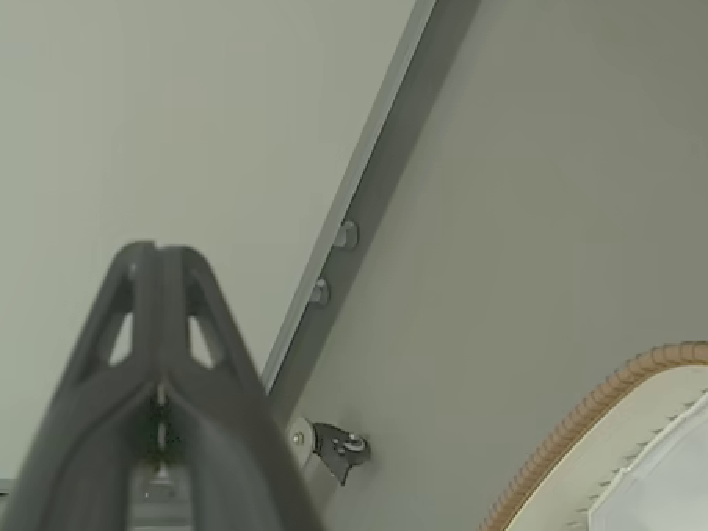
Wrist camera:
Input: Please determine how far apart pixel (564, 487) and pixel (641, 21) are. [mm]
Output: 353
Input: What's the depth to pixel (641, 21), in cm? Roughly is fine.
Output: 64
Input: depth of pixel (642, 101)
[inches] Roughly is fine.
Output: 25
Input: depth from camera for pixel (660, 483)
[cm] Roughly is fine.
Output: 50
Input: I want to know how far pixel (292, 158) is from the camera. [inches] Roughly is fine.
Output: 31
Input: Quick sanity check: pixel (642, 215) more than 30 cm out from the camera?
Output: yes
